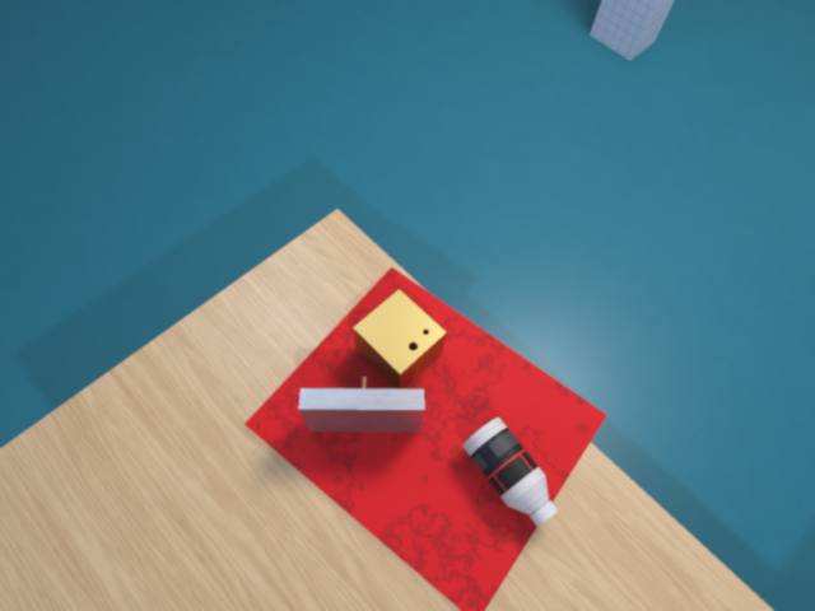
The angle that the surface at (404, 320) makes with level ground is 0°.
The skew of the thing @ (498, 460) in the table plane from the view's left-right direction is 55°.
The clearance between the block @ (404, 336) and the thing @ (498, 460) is 10.4 cm.
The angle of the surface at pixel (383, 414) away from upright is 2°.
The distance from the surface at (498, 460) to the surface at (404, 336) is 18.0 cm.
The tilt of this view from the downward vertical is 27°.
